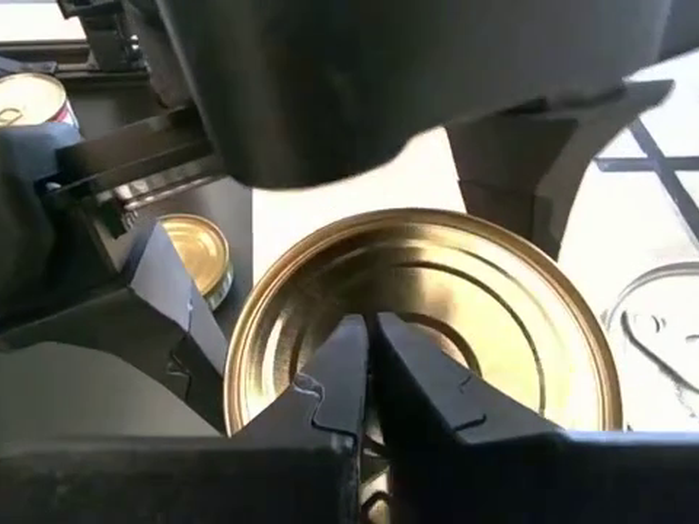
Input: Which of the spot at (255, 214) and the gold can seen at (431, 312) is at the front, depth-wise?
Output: the gold can seen at (431, 312)
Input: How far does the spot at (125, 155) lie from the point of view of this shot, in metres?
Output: 0.101 m
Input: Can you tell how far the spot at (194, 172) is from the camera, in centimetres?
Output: 10.8 cm
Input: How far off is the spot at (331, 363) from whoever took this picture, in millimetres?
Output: 79 mm
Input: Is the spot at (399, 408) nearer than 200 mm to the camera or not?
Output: yes
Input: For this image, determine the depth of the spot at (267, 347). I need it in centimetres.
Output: 11.1 cm
